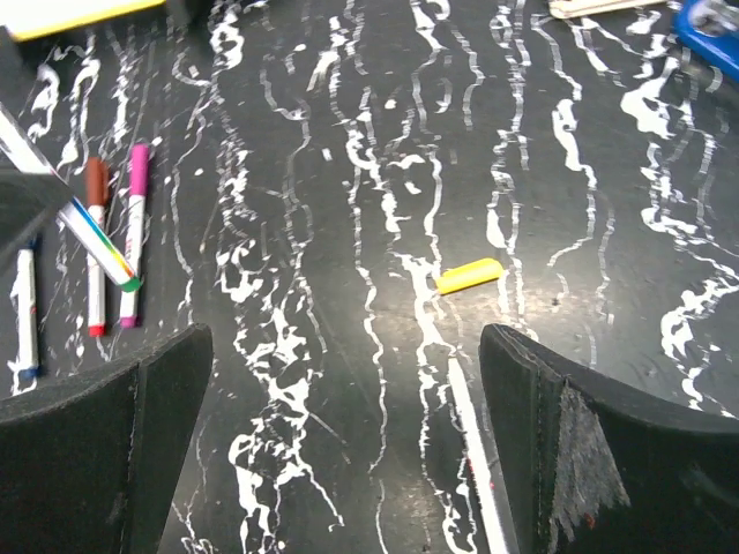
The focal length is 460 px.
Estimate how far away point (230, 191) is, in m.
0.342
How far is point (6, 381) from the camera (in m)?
0.346
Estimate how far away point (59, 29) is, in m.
0.367
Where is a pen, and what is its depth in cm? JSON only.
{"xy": [140, 155], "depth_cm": 34.9}
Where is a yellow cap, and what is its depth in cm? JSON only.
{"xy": [483, 270], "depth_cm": 29.2}
